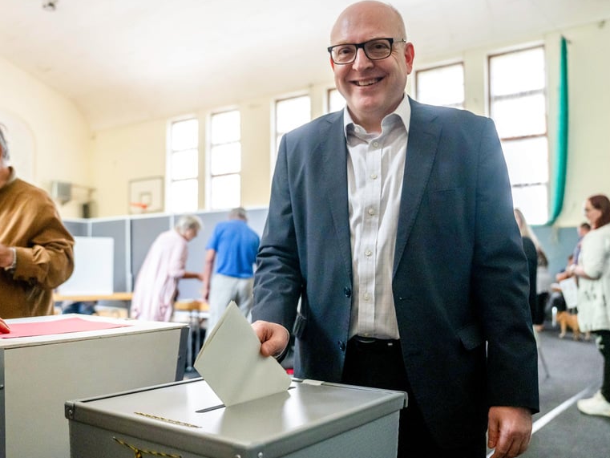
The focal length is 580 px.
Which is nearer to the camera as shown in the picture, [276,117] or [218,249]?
[218,249]

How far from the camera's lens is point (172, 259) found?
490 centimetres

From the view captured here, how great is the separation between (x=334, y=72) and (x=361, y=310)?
1.59 ft

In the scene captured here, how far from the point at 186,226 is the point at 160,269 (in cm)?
43

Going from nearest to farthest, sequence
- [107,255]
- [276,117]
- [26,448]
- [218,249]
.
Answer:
[26,448] → [218,249] → [107,255] → [276,117]

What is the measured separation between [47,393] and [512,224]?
3.09ft

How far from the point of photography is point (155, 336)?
1291 mm

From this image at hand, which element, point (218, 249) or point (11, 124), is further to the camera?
point (11, 124)

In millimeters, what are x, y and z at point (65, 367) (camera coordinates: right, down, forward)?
(-460, 266, 1127)

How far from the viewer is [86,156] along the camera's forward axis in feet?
38.6

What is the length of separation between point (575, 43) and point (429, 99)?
6.49 feet

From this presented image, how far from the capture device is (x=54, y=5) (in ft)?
27.0

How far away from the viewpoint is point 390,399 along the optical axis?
798mm

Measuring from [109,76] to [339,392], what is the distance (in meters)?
10.3

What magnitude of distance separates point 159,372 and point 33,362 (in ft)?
0.96

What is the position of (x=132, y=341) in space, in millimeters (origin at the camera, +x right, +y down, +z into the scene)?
(-366, 239, 1246)

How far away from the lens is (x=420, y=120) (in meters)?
1.18

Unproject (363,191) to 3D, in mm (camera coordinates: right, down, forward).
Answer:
(117, -75, 1169)

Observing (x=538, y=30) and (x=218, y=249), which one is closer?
(x=218, y=249)

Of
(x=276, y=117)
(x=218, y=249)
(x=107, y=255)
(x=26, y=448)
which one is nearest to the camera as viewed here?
(x=26, y=448)

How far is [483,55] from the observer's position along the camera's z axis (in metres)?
7.71

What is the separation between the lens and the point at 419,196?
1.10m

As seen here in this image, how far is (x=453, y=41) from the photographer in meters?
7.74
